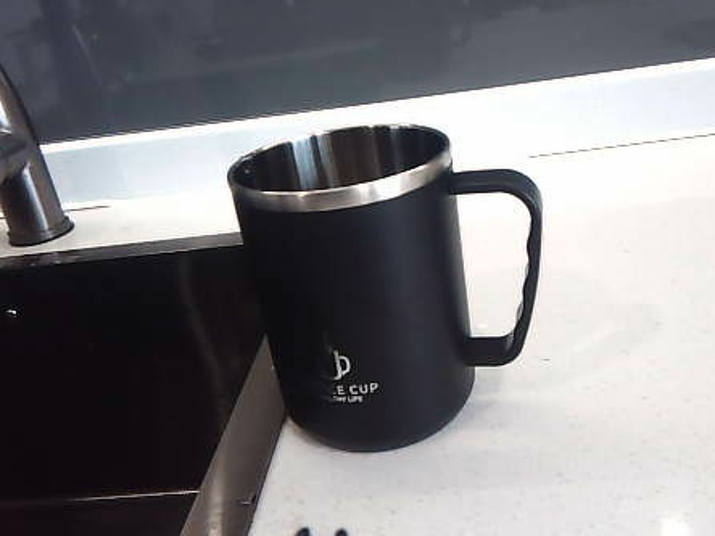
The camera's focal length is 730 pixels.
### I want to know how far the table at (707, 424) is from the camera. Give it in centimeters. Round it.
About 27 cm.

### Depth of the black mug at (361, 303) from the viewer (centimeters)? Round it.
Estimated at 25 cm.

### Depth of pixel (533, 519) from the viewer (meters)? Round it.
Roughly 0.24 m from the viewpoint.

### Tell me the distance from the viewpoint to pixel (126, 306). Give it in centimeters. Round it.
Close to 52 cm.

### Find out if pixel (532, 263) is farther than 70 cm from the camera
Nope

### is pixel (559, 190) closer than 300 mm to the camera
Nope

